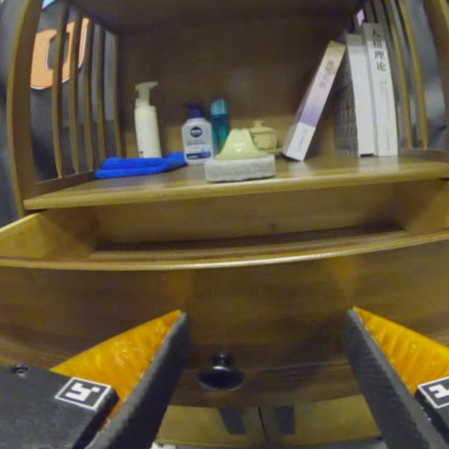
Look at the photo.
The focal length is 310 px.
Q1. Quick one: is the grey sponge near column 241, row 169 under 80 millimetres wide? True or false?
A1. True

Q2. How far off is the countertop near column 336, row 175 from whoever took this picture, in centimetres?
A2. Roughly 31.9 centimetres

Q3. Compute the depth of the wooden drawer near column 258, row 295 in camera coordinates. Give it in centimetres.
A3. Roughly 13.7 centimetres

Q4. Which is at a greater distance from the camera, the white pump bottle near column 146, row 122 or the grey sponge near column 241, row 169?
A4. The white pump bottle

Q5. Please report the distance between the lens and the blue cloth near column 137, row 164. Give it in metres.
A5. Roughly 0.506 metres

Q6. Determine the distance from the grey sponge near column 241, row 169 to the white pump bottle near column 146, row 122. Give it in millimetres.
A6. Roughly 346 millimetres

